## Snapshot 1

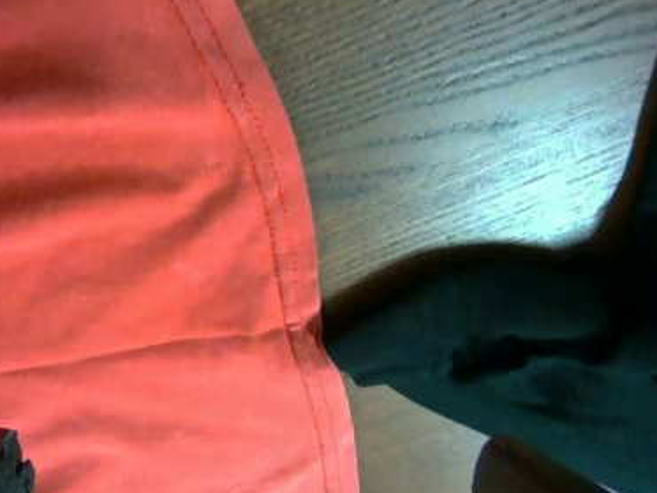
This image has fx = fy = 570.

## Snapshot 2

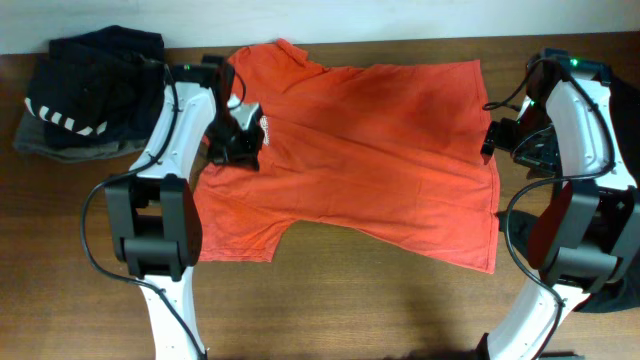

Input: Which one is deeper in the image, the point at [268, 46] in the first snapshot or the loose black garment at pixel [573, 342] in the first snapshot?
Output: the loose black garment at pixel [573, 342] in the first snapshot
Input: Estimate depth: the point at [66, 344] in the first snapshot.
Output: 199 mm
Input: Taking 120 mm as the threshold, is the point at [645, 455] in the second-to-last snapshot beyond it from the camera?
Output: yes
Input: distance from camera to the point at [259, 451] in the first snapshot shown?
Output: 242 mm
